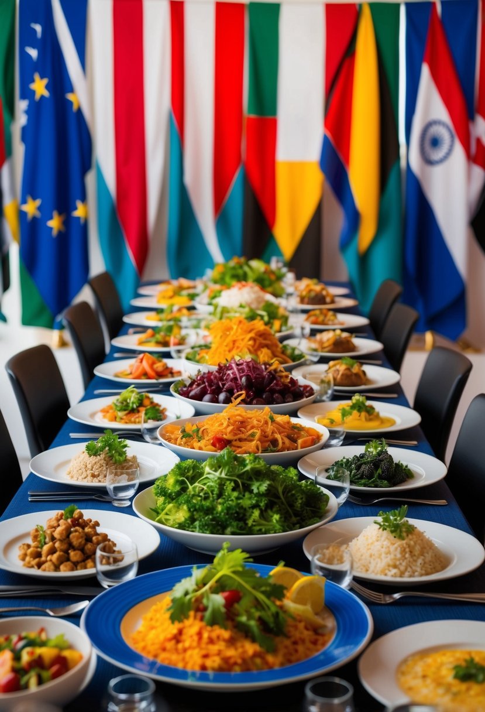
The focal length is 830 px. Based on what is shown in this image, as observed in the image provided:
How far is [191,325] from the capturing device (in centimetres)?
323

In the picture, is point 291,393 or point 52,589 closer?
point 52,589

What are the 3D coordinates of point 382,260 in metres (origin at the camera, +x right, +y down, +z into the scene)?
(1.02, -0.69, 6.02)

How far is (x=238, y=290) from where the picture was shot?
352cm

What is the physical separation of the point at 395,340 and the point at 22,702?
9.83ft

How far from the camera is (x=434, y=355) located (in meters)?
3.00

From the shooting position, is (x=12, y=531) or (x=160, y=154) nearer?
(x=12, y=531)

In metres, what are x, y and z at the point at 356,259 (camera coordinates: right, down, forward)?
(0.83, -0.70, 6.04)

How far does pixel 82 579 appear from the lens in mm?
1421

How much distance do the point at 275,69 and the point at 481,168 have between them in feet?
5.37

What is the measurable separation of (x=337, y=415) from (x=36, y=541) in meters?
1.08

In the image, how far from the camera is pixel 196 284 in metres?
4.62

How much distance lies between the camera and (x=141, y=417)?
2156 millimetres

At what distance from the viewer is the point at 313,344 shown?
319 cm

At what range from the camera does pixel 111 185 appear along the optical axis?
6.08 metres

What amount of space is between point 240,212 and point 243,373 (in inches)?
156

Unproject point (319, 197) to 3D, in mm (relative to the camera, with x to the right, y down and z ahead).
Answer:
(563, -1154, 6027)

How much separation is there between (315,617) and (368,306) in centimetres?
514

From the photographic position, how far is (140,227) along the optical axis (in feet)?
20.1

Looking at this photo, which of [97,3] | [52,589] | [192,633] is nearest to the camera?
[192,633]

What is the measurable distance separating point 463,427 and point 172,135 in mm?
4193

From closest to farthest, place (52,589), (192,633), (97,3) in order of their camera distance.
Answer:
(192,633) → (52,589) → (97,3)
